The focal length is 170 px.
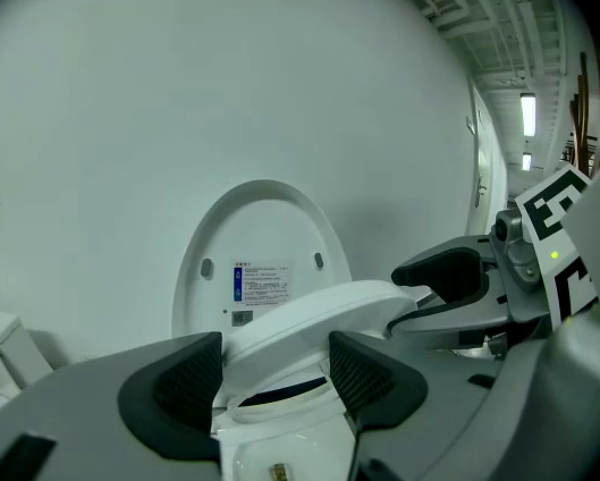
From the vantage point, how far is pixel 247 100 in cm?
33.9

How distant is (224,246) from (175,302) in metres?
0.155

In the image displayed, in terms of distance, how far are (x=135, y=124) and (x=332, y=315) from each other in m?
0.510

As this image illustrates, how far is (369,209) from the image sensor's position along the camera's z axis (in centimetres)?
56.7

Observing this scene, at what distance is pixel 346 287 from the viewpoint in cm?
10.4

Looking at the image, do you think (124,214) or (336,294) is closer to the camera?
(336,294)

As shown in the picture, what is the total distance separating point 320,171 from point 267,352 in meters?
0.460

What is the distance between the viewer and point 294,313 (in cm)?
9.2

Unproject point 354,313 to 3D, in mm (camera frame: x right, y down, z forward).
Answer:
(34, 44, 99)

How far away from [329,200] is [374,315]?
414 millimetres

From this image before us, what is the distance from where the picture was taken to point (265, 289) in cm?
39.6

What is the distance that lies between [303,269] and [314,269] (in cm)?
3.2

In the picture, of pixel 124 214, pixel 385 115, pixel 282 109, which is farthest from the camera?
pixel 385 115

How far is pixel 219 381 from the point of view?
71 mm

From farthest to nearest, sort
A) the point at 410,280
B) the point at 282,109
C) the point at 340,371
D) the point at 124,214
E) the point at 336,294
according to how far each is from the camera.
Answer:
the point at 282,109
the point at 124,214
the point at 410,280
the point at 336,294
the point at 340,371

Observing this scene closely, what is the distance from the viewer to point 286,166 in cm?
41.6

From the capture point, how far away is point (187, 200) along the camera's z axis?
0.332 meters

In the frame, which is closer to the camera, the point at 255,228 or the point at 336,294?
the point at 336,294

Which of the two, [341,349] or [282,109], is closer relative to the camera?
[341,349]

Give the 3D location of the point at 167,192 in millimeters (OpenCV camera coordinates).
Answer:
(-291, -113, 309)

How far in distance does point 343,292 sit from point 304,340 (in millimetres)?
37

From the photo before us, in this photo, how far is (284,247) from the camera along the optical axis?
41.2 cm

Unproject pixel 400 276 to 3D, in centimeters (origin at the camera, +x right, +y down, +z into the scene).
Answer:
(11.5, 3.9, 18.1)
